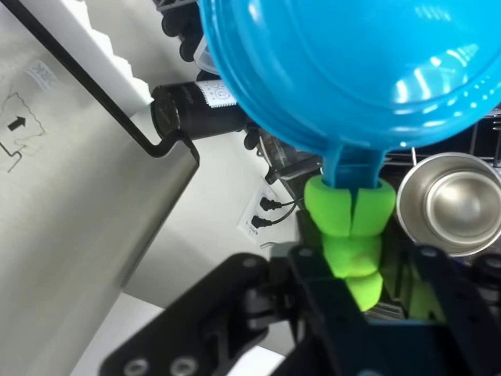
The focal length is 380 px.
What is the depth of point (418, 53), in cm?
10.9
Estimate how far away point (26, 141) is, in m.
0.240
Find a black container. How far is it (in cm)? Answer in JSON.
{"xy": [195, 107], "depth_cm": 48.6}
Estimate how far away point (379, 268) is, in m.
0.156
